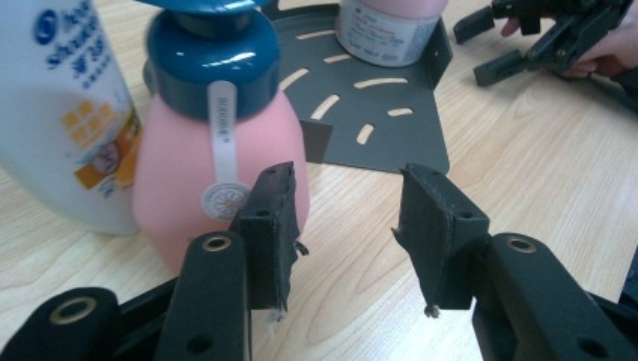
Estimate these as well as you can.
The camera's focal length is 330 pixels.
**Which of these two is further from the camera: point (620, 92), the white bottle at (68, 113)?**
Point (620, 92)

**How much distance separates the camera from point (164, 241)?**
~11.0 centimetres

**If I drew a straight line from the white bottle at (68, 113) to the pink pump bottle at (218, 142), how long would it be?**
~5.8 centimetres

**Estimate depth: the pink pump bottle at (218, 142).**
~10.0 centimetres

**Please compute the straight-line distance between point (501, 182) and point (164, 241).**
~24.5 centimetres

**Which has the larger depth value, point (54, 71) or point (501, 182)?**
Point (501, 182)

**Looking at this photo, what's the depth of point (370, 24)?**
~28.0 centimetres

